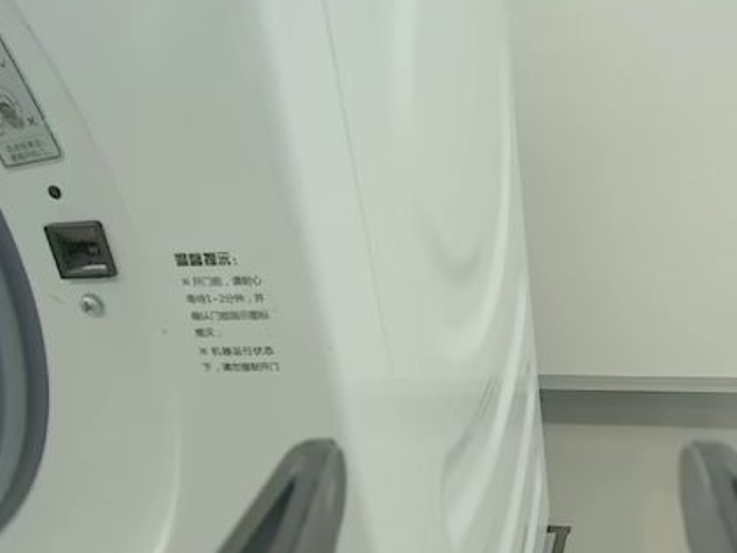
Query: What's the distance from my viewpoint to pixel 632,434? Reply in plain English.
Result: The estimated depth of pixel 632,434 from the camera is 98 cm.
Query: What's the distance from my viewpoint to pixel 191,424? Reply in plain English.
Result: The estimated depth of pixel 191,424 from the camera is 32 cm.
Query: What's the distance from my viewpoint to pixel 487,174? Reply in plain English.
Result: The estimated depth of pixel 487,174 from the camera is 58 cm.
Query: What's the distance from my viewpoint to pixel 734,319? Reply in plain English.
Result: The estimated depth of pixel 734,319 from the camera is 88 cm.
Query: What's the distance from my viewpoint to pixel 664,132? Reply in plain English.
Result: The estimated depth of pixel 664,132 from the camera is 85 cm.
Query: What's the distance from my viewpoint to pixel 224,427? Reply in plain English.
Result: The estimated depth of pixel 224,427 from the camera is 32 cm.
